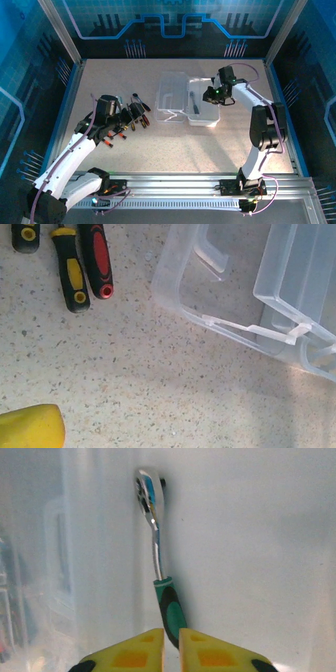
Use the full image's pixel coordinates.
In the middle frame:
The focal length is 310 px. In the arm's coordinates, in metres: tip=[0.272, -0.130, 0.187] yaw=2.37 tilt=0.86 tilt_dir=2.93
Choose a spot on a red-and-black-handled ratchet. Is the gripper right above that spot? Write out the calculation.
Red-and-black-handled ratchet: pixel (92, 249)
Where the gripper would land: (36, 344)
Offset right in the image: about 0.035 m
Offset up in the image: about 0.069 m
Image right, in the arm's axes = (cos(yaw), sin(yaw)) = (cos(2.37), sin(2.37)) = (-0.717, 0.697)
Image up, in the arm's axes = (-sin(yaw), cos(yaw)) = (-0.697, -0.717)
Move = offset right * image right + offset up * image up = 0.035 * (-0.717, 0.697) + 0.069 * (-0.697, -0.717) = (-0.073, -0.025) m
Goal = tip + move = (0.272, -0.130) + (-0.073, -0.025) = (0.199, -0.155) m
Distance to move = sqrt((-0.073)^2 + (-0.025)^2) = 0.077 m
Lined up (within 0.02 m)? 0.077 >= 0.02, so no
